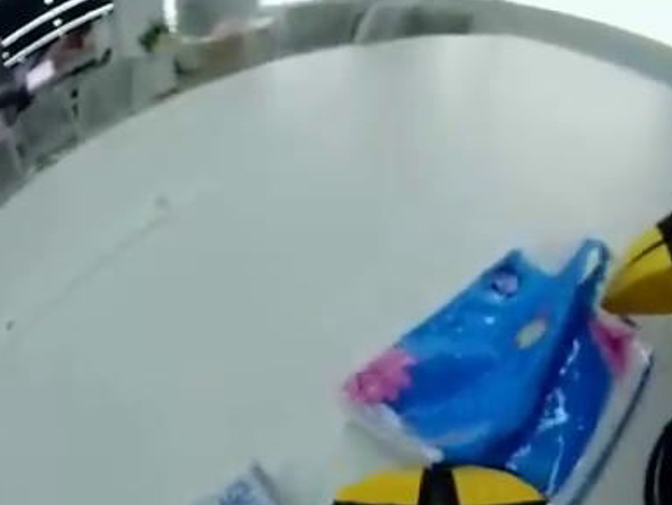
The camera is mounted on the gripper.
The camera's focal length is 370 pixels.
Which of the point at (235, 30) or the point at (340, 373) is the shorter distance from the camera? The point at (340, 373), I think.
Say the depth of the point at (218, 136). Close to 45.3 centimeters.
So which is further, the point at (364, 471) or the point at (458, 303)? It's the point at (458, 303).
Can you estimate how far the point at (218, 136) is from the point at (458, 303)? It comes to 39.6 centimeters.
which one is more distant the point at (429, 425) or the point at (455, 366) The point at (455, 366) is further.
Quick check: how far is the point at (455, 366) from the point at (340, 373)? 5.4 centimeters
